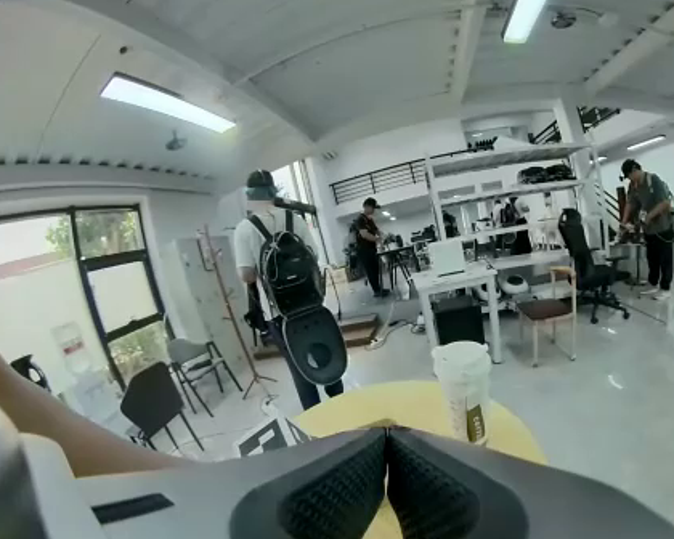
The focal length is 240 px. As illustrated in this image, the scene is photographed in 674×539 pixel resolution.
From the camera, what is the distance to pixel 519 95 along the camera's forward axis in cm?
224.6

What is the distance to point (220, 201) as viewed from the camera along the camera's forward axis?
3934 millimetres

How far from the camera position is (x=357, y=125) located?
3.010 metres

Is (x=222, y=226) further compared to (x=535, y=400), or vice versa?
(x=222, y=226)

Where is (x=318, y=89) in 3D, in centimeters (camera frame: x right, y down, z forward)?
(-25.9, -187.0, 232.5)

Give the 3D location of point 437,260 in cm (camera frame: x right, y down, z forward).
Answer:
(77.0, -8.2, 178.3)

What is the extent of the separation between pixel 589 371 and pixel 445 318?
116.0 centimetres

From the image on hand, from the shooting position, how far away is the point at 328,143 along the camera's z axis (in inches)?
124.71

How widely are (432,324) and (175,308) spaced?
3.047 meters

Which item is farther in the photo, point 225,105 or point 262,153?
point 262,153

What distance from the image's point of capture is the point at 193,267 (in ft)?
9.375

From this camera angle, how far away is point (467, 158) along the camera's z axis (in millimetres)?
2169

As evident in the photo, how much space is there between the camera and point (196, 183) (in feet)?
11.363

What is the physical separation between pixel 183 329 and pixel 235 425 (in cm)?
163.7

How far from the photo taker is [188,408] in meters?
2.356

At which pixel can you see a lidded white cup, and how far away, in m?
(464,389), 0.285 m

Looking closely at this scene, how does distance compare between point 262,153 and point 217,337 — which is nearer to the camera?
point 217,337

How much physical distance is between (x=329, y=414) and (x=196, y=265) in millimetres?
2917
